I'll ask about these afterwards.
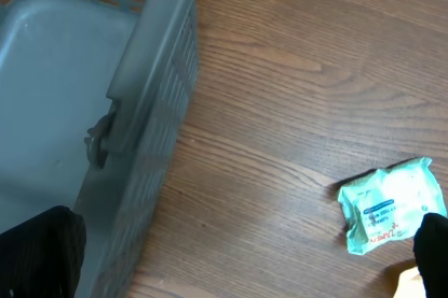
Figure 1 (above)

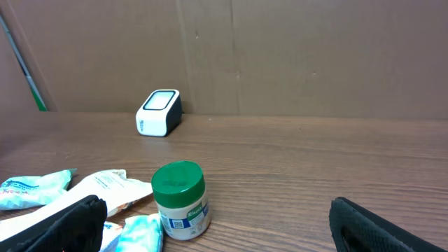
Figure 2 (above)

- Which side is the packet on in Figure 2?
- Left
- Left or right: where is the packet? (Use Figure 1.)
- Right
